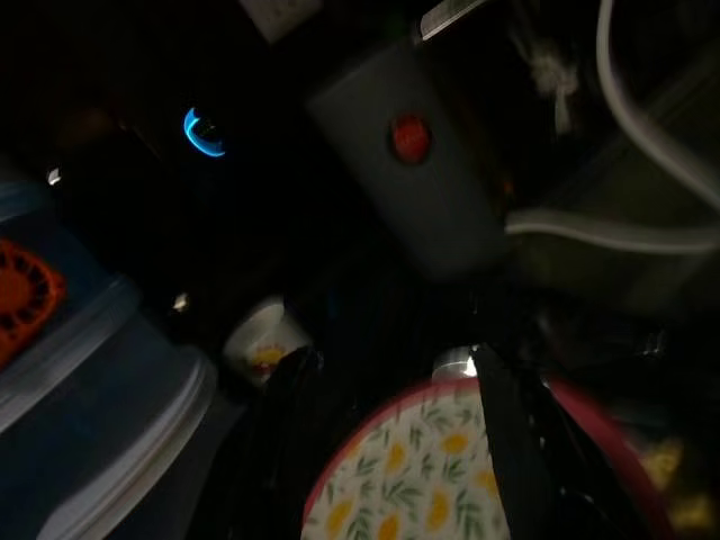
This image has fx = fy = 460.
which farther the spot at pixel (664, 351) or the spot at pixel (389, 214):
the spot at pixel (389, 214)
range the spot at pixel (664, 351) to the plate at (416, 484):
176 millimeters
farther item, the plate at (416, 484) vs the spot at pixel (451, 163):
the spot at pixel (451, 163)
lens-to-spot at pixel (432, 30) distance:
433 millimeters
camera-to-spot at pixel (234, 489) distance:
67 millimeters
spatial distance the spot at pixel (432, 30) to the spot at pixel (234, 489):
457 millimeters
